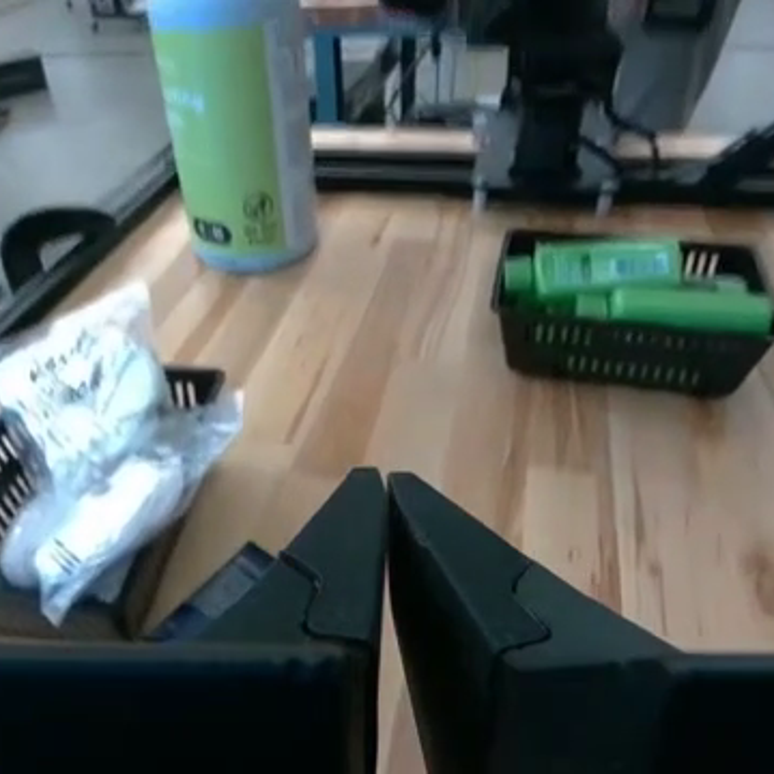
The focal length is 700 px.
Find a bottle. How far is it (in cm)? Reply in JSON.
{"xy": [228, 41], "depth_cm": 47.0}
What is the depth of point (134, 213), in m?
0.671
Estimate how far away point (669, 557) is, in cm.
32.8
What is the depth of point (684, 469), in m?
0.372
